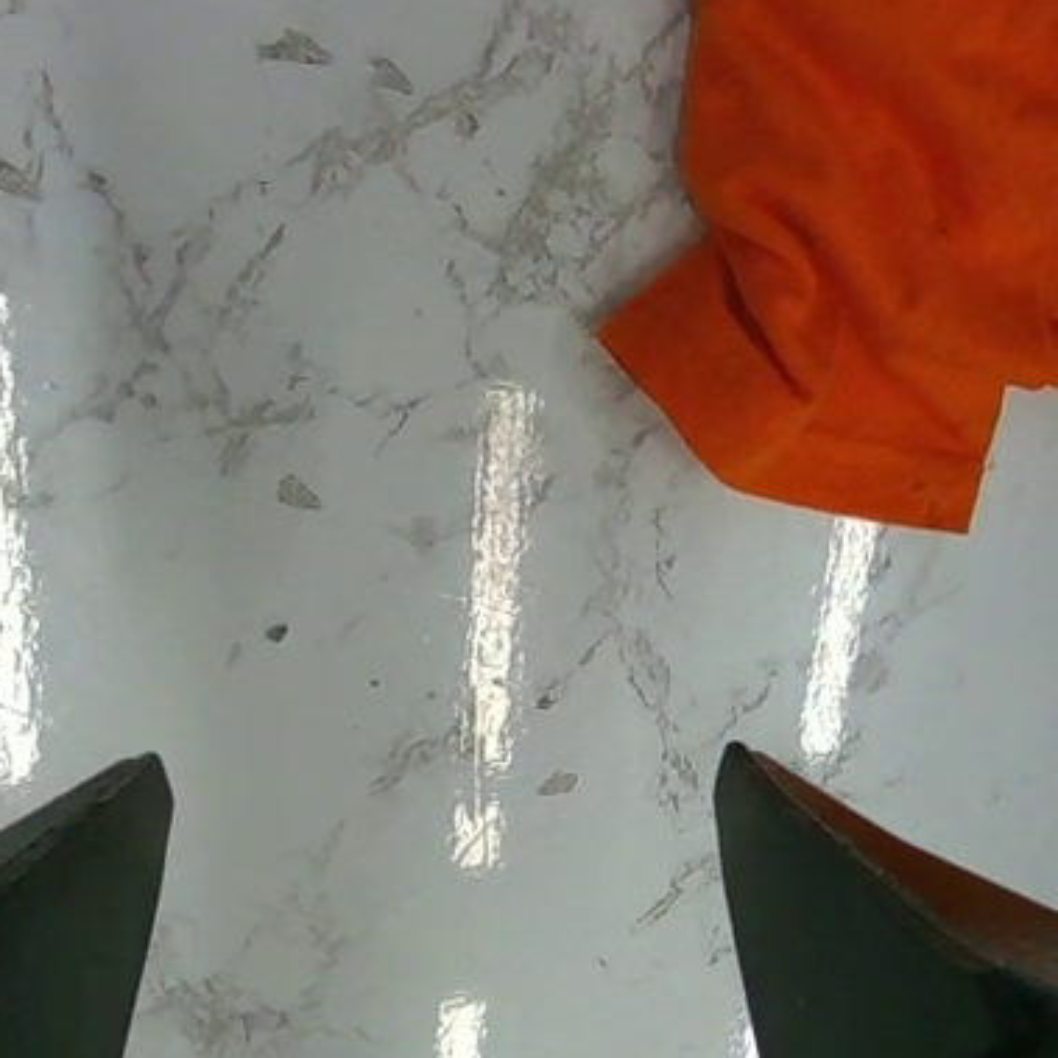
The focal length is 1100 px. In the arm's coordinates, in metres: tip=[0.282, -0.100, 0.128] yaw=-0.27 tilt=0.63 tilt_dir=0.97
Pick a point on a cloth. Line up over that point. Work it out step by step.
Cloth: at (975, 180)
Spot straight below the gripper: (326, 585)
Error right in the picture ≈ 0.136 m
Error up in the picture ≈ 0.089 m
Picture right, in the arm's axes = (cos(yaw), sin(yaw)) = (cos(-0.27), sin(-0.27)) = (0.964, -0.267)
Picture up, in the arm's axes = (-sin(yaw), cos(yaw)) = (0.267, 0.964)
Move = error right * picture right + error up * picture up = 0.136 * (0.964, -0.267) + 0.089 * (0.267, 0.964) = (0.155, 0.049) m
Goal = tip + move = (0.282, -0.100) + (0.155, 0.049) = (0.437, -0.051) m
Distance to move = sqrt(0.155^2 + 0.049^2) = 0.163 m
Lined up before moving (within 0.02 m)? 0.163 >= 0.02, so no
